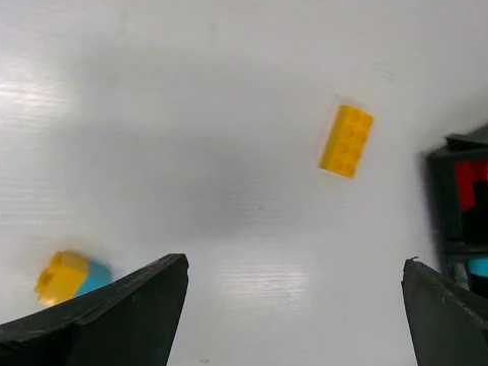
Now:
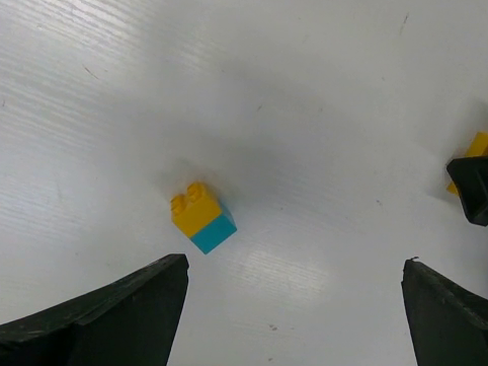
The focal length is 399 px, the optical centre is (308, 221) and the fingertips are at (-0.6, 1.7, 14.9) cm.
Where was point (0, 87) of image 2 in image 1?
out of view
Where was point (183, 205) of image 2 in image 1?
[46, 278]
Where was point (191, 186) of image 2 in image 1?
[53, 258]
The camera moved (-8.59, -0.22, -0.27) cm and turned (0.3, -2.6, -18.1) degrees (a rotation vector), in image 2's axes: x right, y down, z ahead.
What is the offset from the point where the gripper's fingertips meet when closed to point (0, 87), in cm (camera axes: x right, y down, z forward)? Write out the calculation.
Match in image 1: out of view, so can't triangulate
Depth ≈ 24.8 cm
Right of the camera ≈ -19.4 cm
Down from the camera ≈ -8.4 cm
From the fingertips = (right, down, depth) - fingertips = (-19.4, -8.4, 24.8) - (-0.6, 1.7, 14.9) = (-18.8, -10.1, 9.9) cm
Would the fingertips close on that exact spot? no
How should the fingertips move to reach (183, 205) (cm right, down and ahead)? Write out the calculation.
Match in image 1: (46, 278)
Lens distortion: small
With the camera's turn undone = (46, 278) rotated by (-0.3, 2.6, 18.1) degrees = (66, 199)
Shift in x = 66 - 183 = -117 px
Pixels from centre = 66 - 308 = -242 px
Depth = (focal length × move right - pixels from centre × move ahead) / shift = (399 × (-8.59) - (-242) × (-0.27)) / (-117) = (-3427.41 - 65.34) / (-117) = -3492.75 / (-117) = 29.9 cm
Right of the camera = (x - centre x) × depth / focal length = (183 - 308) × 29.9 / 399 = -9.4 cm
Down from the camera = (y - centre y) × depth / focal length = (205 - 221) × 29.9 / 399 = -1.2 cm
From the fingertips = (right, down, depth) - fingertips = (-9.4, -1.2, 29.9) - (-0.6, 1.7, 14.9) = (-8.8, -2.9, 15.0) cm
Would the fingertips close on that exact spot? no
